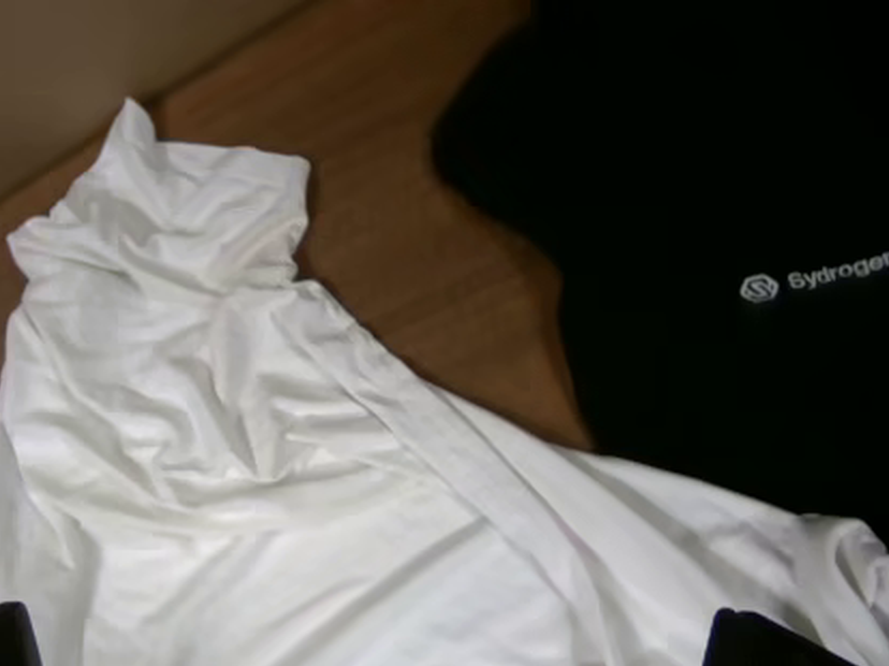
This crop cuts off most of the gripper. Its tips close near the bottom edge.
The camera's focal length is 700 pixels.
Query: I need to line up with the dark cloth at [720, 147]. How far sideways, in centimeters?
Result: 19.2 cm to the right
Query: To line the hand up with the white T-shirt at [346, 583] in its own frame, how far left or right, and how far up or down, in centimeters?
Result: 2.7 cm to the left, then 22.6 cm down
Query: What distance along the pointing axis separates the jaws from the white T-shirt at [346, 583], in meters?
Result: about 0.277 m
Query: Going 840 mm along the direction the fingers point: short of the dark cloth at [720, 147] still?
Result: no
